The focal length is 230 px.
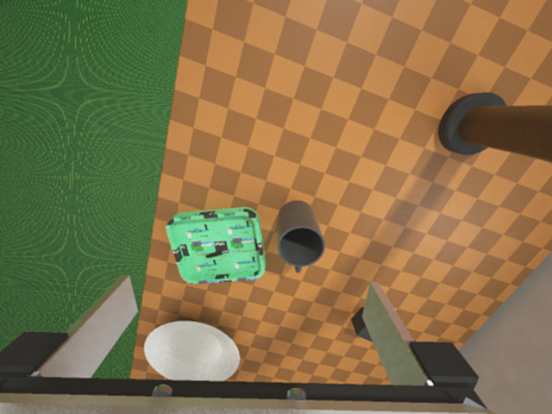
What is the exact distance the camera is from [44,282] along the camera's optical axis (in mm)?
1693

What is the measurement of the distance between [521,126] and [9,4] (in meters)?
1.906

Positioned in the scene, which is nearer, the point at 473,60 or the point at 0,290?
the point at 473,60

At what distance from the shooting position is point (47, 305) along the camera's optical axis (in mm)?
1779

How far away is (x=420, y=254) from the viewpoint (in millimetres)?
462

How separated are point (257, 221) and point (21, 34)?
63.93 inches

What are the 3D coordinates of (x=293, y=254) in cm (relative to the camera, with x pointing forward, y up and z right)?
(37.6, -7.8, 2.9)

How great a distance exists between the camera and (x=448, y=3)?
0.310m

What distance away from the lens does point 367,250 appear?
1.508 feet

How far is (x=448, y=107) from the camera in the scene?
35.9 cm

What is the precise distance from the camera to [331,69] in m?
0.341

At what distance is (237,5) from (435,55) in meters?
0.286

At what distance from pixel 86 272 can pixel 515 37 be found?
2.259 m

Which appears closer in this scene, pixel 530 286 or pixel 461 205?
pixel 461 205

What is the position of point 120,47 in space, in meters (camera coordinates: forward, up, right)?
(1.129, 0.778, -0.757)

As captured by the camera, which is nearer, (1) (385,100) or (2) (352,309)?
(1) (385,100)

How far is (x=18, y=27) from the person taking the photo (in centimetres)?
110.4
